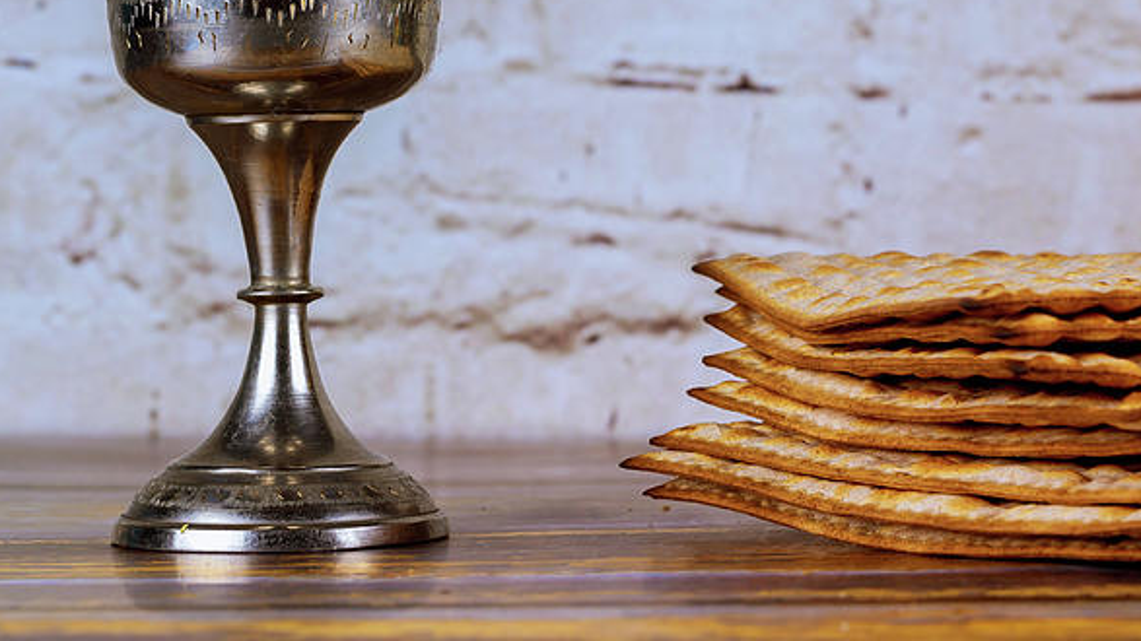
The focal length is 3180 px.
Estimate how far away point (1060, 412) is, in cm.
46.9
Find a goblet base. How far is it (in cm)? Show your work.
Position in the image: (278, 509)
Edges: (123, 513), (438, 509)
Size in the image = √((438 - 123)² + (513 - 509)²) = 315 px
Physical size ≈ 5.0 cm
Distance = focal length · physical size / size in the image = 3180 · 5.0 / 315 = 50.5 cm
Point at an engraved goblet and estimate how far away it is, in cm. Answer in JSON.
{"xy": [269, 8], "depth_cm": 50.2}
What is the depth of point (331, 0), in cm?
50.6
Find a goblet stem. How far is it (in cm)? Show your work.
Position in the image: (280, 385)
Edges: (276, 117), (280, 548)
Size in the image = √((280 - 276)² + (548 - 117)²) = 431 px
Physical size ≈ 7.0 cm
Distance = focal length · physical size / size in the image = 3180 · 7.0 / 431 = 51.6 cm
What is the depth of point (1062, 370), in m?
0.466
